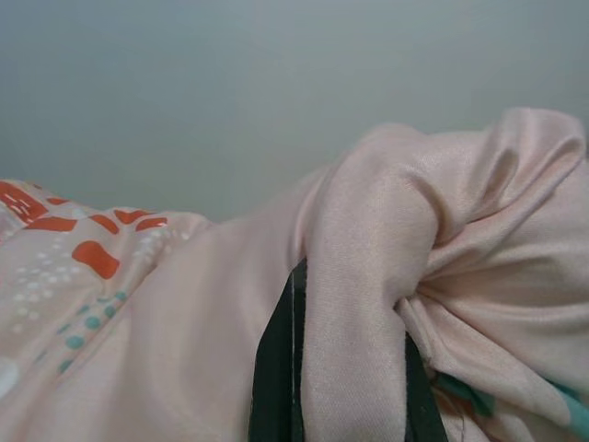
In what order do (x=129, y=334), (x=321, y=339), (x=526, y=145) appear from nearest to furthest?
1. (x=321, y=339)
2. (x=526, y=145)
3. (x=129, y=334)

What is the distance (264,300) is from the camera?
0.399ft

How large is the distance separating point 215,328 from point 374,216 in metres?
0.072

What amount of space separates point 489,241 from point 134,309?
137 millimetres

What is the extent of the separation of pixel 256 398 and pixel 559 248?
7.9 cm

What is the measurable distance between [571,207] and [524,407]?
0.163 feet

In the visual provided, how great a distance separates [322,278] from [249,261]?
0.221ft

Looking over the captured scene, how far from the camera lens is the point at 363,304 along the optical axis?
73mm

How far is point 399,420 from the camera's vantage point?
6.1cm

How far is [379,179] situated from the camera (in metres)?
0.084

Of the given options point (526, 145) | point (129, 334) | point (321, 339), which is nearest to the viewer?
point (321, 339)

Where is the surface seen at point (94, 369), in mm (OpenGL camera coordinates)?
(-73, -56, -135)

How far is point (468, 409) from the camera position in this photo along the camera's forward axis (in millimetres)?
94

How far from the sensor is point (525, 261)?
0.297 feet

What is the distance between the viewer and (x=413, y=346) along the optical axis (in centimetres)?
7.4

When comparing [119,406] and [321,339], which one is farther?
[119,406]

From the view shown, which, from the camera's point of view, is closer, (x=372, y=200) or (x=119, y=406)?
(x=372, y=200)

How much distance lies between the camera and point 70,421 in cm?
11.8

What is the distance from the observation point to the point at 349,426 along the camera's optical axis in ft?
0.203

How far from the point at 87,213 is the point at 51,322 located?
9.7cm

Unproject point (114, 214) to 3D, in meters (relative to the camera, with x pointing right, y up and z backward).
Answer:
(-0.124, 0.001, -0.257)

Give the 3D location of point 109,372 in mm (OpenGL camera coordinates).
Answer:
(-65, -55, -131)
